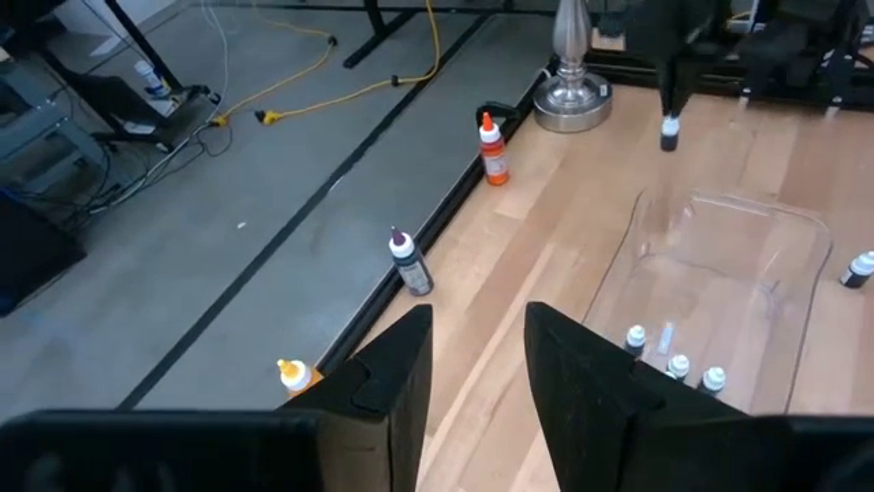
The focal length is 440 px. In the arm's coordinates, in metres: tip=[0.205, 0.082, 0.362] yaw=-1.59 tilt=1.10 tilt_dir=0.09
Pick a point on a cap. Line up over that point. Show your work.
Cap: at (635, 339)
Spot straight below the gripper: below the image
Gap right in the image ≈ 0.124 m
Gap up in the image ≈ 0.179 m
Image right, in the arm's axes = (cos(yaw), sin(yaw)) = (cos(-1.59), sin(-1.59)) = (-0.019, -1.000)
Image up, in the arm's axes = (-sin(yaw), cos(yaw)) = (1.000, -0.019)
Move = gap right × image right + gap up × image up = 0.124 × (-0.019, -1.000) + 0.179 × (1.000, -0.019) = (0.177, -0.127) m
Goal = tip + move = (0.205, 0.082) + (0.177, -0.127) = (0.382, -0.045) m
Distance to move = √(0.177² + (-0.127)²) = 0.218 m
Lined up to begin with (within 0.02 m)? 0.218 ≥ 0.02, so no
